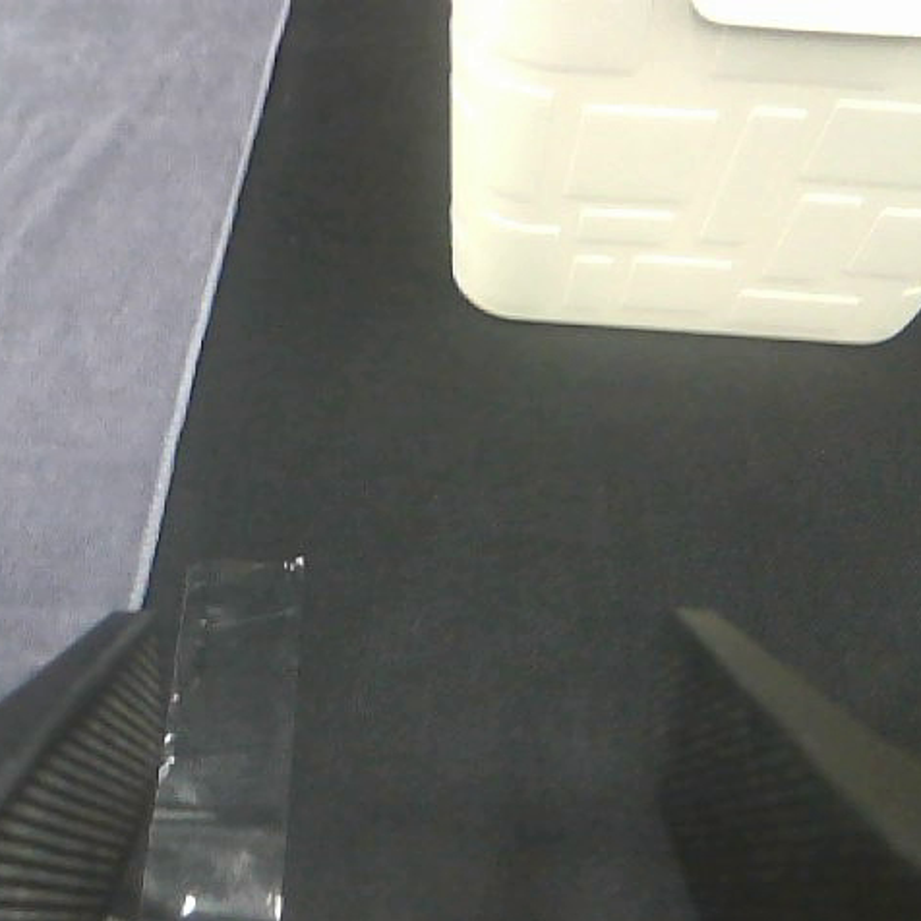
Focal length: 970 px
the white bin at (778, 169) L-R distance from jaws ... Right 0.14 metres
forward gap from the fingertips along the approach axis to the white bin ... 0.26 metres
